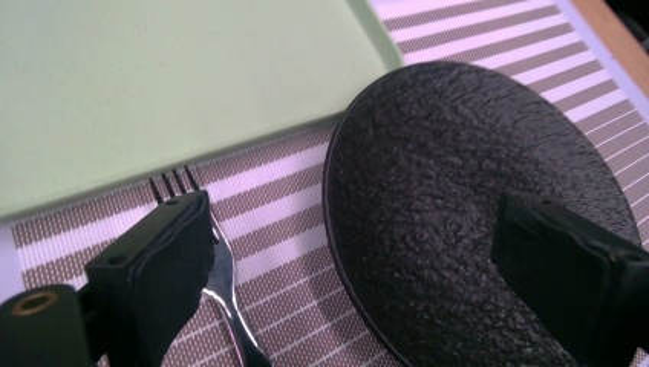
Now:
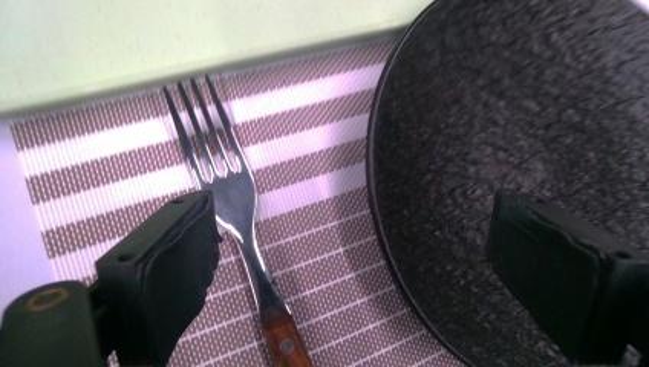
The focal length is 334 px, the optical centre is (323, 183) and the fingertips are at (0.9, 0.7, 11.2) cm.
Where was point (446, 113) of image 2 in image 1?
[386, 174]
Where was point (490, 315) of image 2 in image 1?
[457, 344]
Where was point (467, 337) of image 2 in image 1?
[438, 366]
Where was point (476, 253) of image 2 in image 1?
[435, 288]
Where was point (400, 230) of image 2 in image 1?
[362, 274]
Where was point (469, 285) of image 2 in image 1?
[432, 318]
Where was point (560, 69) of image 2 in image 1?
[471, 130]
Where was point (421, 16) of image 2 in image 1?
[353, 103]
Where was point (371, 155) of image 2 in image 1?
[327, 213]
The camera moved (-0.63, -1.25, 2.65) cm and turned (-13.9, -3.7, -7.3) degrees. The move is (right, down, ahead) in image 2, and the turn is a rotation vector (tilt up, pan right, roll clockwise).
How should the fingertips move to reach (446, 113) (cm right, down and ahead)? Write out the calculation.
Same point in image 1: (386, 174)
Lens distortion: small
Without the rotation = (386, 174) rotated by (13.9, 3.7, 7.3) degrees = (417, 100)
Parallax in x = 417 - 446 = -29 px
Pixels from centre = 417 - 323 = 94 px
Depth = (focal length * move right - pixels from centre * move ahead) / parallax = (334 * (-0.63) - 94 * 2.65) / (-29) = (-210.42 - 249.1) / (-29) = -459.52 / (-29) = 15.8 cm
Right of the camera = (x - centre x) * depth / focal length = (446 - 323) * 15.8 / 334 = 5.8 cm
Down from the camera = (y - centre y) * depth / focal length = (113 - 183) * 15.8 / 334 = -3.3 cm
Offset = (right, down, depth) - fingertips = (5.8, -3.3, 15.8) - (0.9, 0.7, 11.2) = (4.9, -4.0, 4.6) cm
Between the fingers? no
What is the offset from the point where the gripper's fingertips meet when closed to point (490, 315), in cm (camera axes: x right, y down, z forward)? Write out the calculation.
Same point in image 1: (457, 344)
Lens distortion: small
Without the rotation = (457, 344) rotated by (13.9, 3.7, 7.3) degrees = (454, 271)
Parallax in y = 271 - 315 = -44 px
Pixels from centre = 271 - 183 = 88 px
Depth = (focal length * move down - pixels from centre * move ahead) / parallax = (334 * (-1.25) - 88 * 2.65) / (-44) = (-417.5 - 233.2) / (-44) = -650.7 / (-44) = 14.8 cm
Right of the camera = (x - centre x) * depth / focal length = (490 - 323) * 14.8 / 334 = 7.4 cm
Down from the camera = (y - centre y) * depth / focal length = (315 - 183) * 14.8 / 334 = 5.8 cm
Offset = (right, down, depth) - fingertips = (7.4, 5.8, 14.8) - (0.9, 0.7, 11.2) = (6.5, 5.1, 3.6) cm
Between the fingers? no
